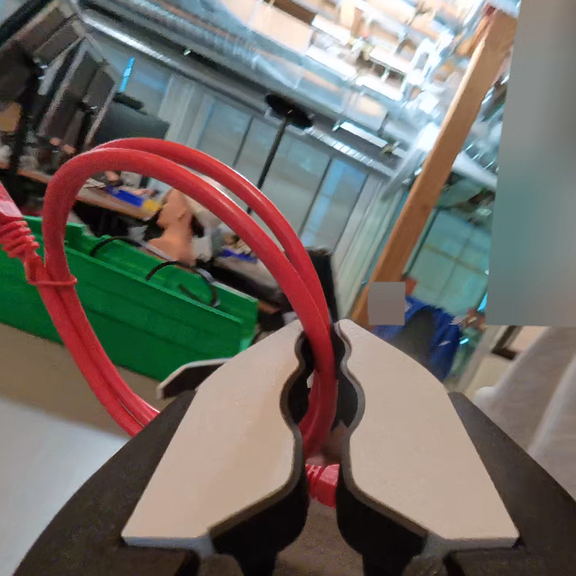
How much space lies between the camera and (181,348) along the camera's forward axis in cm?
44.9

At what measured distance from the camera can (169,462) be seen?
7.5cm

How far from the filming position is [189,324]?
44.4 centimetres

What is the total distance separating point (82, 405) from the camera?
13.74 inches

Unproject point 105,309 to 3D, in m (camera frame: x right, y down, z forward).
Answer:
(-0.187, 0.031, 0.445)

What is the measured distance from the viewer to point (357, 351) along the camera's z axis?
105 millimetres

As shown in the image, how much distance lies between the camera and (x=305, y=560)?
124.0 cm

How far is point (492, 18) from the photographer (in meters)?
2.943

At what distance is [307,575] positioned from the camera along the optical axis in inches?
46.02

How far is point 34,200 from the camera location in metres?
3.604
